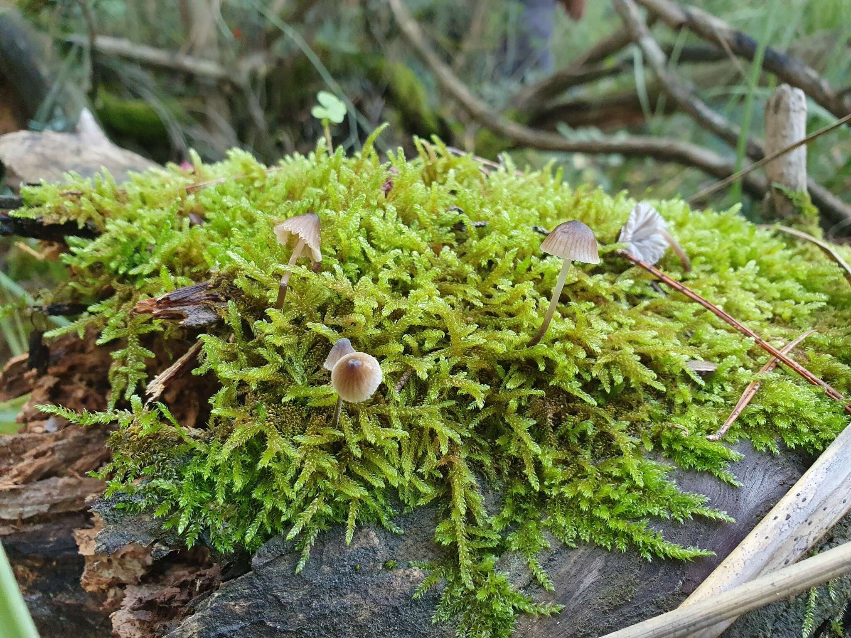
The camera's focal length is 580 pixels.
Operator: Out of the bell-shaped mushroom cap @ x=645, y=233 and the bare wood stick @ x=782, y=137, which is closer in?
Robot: The bell-shaped mushroom cap.
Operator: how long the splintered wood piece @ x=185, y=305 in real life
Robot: Around 1.1 in.
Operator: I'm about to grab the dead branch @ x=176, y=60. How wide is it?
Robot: Around 0.6 in.
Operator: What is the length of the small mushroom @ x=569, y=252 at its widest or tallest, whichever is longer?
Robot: Around 1.5 in.
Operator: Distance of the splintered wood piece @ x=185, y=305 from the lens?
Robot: Around 6.7 in.
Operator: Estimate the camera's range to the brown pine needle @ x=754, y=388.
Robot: Around 7.0 in.
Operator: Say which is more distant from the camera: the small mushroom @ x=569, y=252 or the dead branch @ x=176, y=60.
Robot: The dead branch.
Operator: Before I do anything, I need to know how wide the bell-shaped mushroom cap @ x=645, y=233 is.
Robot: Around 0.7 in.
